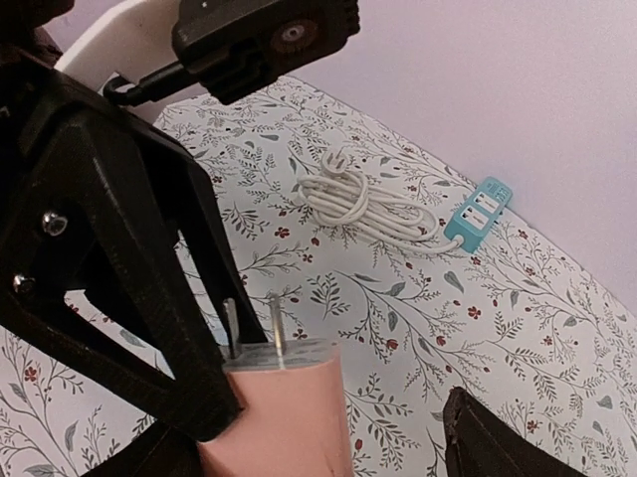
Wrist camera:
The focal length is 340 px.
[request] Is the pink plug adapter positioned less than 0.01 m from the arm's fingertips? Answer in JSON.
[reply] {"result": false}
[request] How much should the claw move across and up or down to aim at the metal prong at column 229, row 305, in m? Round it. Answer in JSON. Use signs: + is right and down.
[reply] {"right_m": -0.03, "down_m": -0.03}
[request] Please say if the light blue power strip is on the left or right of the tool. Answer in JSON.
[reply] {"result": "right"}
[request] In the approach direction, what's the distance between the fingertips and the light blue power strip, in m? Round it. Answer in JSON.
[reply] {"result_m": 0.31}
